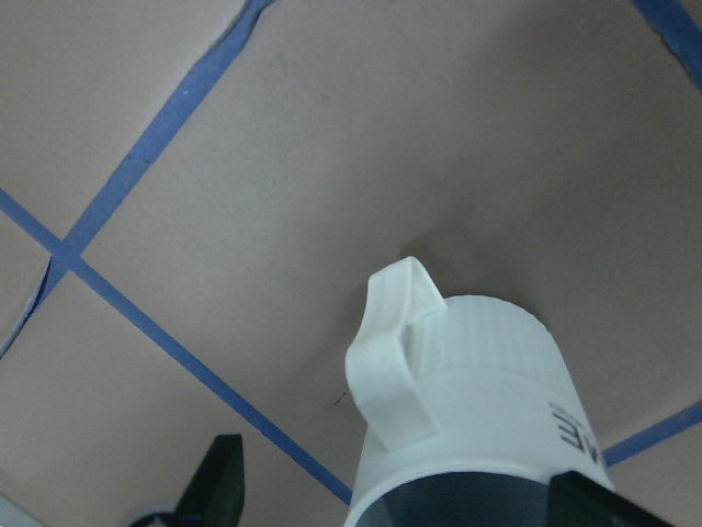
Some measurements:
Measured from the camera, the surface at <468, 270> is 20.9 cm away.
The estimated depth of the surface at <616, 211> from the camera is 19.0 cm.
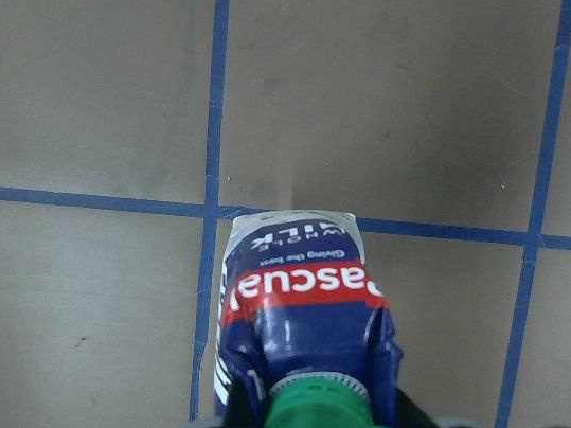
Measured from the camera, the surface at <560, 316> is 37.1 cm away.
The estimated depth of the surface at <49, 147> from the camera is 36.3 cm.
